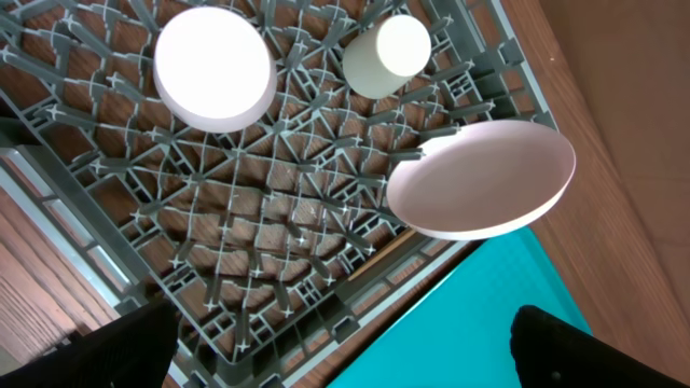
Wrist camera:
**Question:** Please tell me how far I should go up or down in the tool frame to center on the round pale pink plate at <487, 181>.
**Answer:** down: 7.5 cm

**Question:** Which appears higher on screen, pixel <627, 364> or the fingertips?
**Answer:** the fingertips

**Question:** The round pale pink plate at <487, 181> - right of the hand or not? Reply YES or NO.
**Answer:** YES

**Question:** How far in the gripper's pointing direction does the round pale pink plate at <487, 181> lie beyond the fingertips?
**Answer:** 26.2 cm

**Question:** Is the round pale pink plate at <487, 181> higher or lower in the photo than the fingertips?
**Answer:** higher

